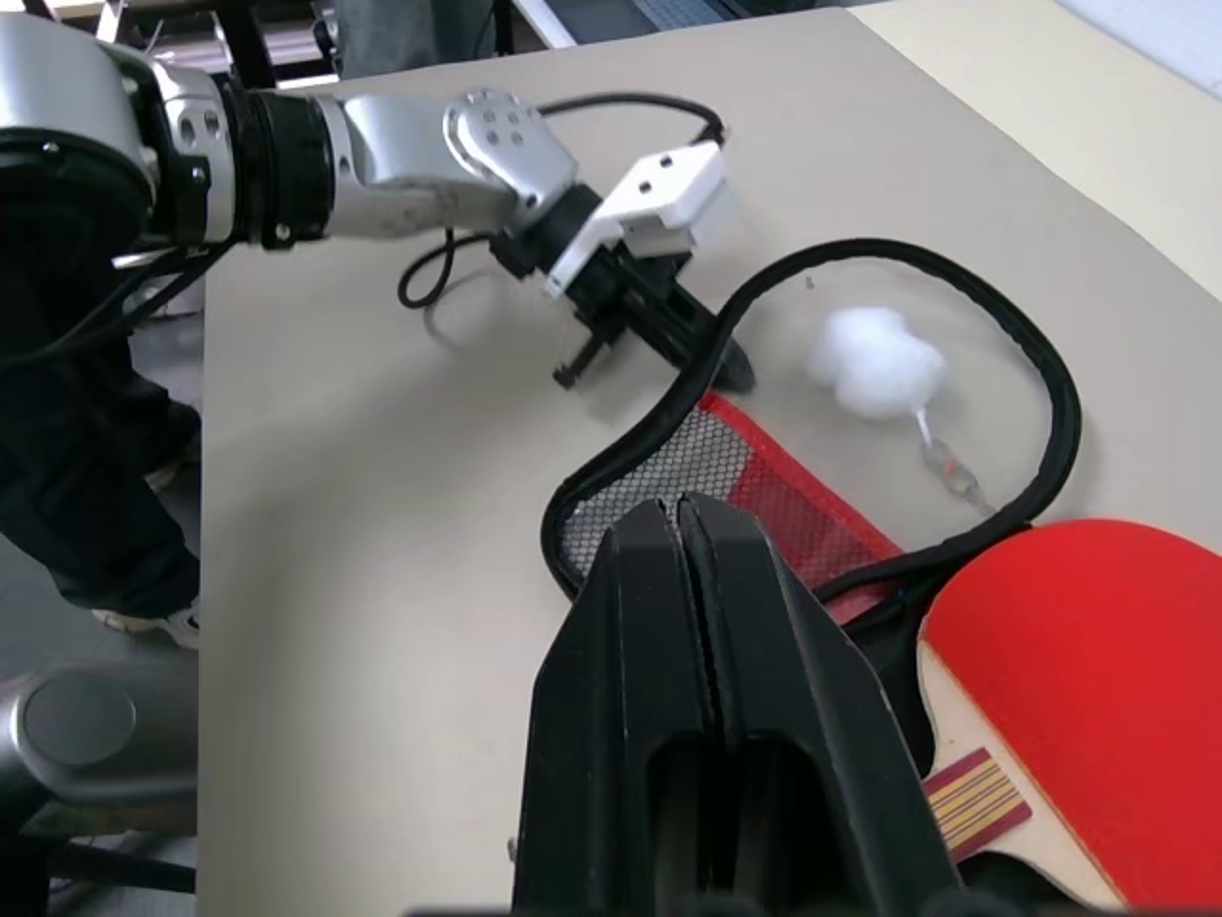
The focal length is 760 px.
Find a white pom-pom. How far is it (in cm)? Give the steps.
Position in the image: (884, 373)
Opposite edges: (828, 317), (921, 410)
Size in pixels = √((921 - 828)² + (410 - 317)²) = 132 px
Actual size ≈ 6.6 cm
Distance = focal length · actual size / size in pixels = 760 · 6.6 / 132 = 38.0 cm
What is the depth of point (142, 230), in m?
0.266
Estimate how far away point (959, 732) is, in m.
0.275
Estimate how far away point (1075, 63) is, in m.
0.617
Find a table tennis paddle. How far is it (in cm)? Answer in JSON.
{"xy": [1072, 648], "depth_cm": 29.4}
